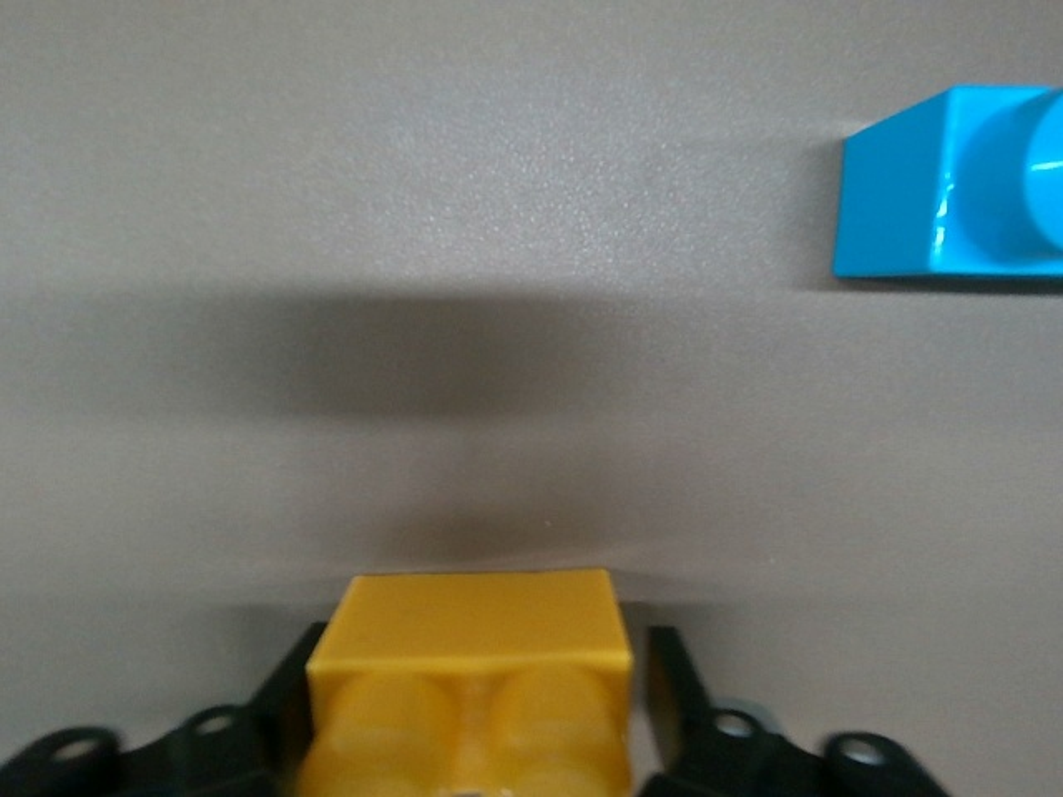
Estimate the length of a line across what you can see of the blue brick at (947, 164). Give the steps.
True span ≈ 3.0 cm
Opposite edges: (947, 90), (947, 276)
Span in pixels = 276 - 90 = 186 px
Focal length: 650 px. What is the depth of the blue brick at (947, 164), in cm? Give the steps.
Depth = focal length × true span / span in pixels = 650 × 3.0 / 186 = 10.5 cm
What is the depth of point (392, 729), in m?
0.11
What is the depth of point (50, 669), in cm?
15.3
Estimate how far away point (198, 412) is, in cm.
14.2
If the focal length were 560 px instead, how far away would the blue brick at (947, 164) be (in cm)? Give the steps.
Depth = focal length × true span / span in pixels = 560 × 3.0 / 186 = 9.0 cm
